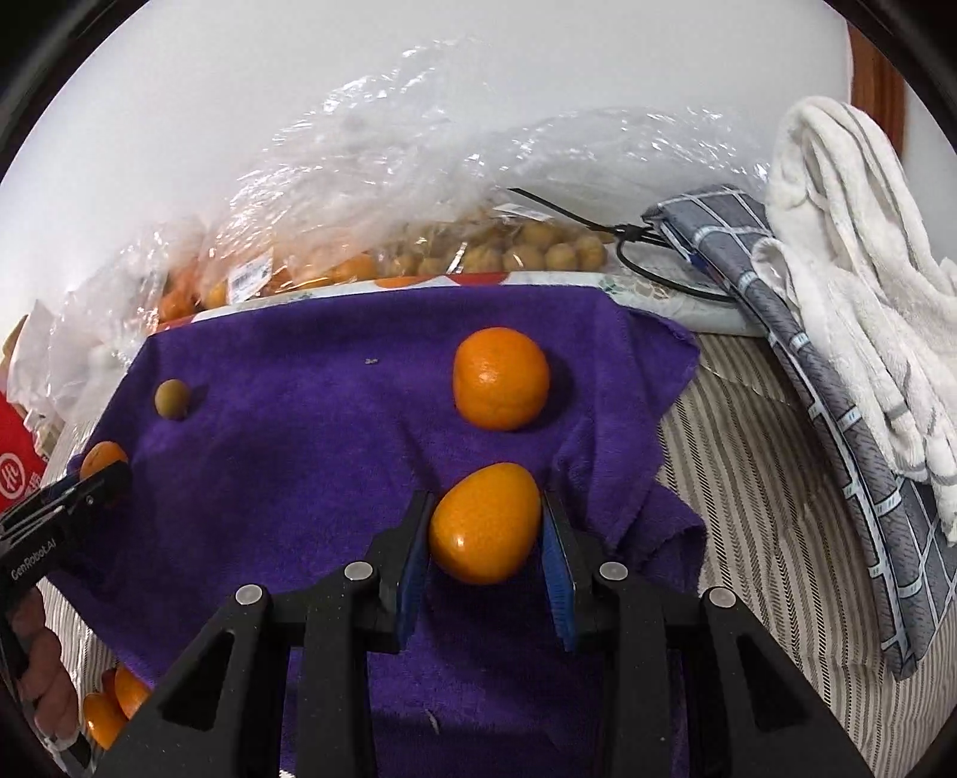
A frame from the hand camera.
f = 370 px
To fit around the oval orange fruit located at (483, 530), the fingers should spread 30 mm.
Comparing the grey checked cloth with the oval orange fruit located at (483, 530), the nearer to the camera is the oval orange fruit.
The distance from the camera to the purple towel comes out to 176 mm.
